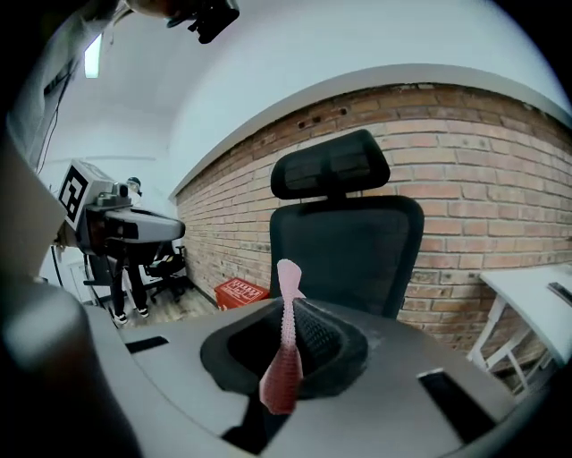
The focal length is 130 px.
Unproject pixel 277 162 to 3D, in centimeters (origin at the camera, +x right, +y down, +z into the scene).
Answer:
(-4.1, -24.9, 45.4)

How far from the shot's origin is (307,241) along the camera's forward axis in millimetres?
487

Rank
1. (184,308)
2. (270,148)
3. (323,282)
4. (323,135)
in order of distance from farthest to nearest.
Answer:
(184,308)
(270,148)
(323,135)
(323,282)

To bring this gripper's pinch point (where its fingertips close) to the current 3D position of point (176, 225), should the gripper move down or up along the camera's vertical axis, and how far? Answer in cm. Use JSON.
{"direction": "up", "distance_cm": 6.0}

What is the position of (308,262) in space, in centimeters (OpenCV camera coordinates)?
(7.0, 11.0, 46.7)

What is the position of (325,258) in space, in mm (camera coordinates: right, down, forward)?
(122, 91, 433)

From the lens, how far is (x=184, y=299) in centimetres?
144.5

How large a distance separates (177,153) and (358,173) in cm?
202.2

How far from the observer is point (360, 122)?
0.411 m

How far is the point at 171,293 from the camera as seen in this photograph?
1.520 meters

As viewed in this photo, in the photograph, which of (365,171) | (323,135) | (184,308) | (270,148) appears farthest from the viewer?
(184,308)

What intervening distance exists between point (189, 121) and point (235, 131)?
1.080m

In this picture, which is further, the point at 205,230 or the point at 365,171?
the point at 205,230

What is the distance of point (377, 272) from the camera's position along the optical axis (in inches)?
13.04

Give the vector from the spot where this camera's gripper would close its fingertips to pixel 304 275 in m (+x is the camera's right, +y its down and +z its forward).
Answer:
(0.062, 0.103, 0.361)

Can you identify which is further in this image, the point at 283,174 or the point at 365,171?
the point at 283,174

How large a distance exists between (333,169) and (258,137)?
1.971 feet

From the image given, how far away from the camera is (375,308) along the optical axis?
0.314m

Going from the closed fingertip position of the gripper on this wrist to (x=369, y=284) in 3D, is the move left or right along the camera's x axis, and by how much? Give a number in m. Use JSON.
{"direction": "right", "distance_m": 0.238}

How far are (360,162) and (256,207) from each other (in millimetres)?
608

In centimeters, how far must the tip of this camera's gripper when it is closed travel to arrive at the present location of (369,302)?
35.9

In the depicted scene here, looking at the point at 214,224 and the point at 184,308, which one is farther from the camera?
the point at 184,308

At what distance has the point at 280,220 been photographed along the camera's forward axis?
0.569m

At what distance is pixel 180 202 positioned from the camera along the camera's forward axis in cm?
168.3

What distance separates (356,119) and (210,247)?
1.433 metres

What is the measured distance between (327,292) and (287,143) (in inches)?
26.93

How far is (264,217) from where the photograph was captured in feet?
2.457
